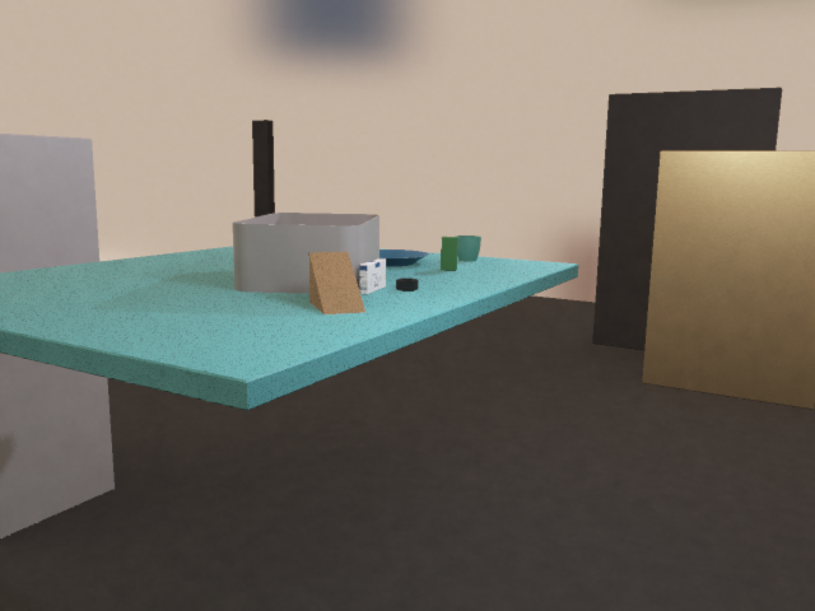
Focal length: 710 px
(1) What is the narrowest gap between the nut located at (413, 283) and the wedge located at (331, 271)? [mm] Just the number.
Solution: 124
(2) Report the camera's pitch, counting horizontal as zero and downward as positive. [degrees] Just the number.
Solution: 11
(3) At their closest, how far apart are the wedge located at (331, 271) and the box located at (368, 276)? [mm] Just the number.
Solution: 59
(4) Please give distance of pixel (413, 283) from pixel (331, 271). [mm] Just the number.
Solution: 184
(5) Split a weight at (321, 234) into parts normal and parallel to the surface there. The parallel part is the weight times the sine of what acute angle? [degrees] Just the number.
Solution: 90
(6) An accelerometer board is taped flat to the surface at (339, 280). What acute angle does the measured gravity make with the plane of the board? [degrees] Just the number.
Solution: 52
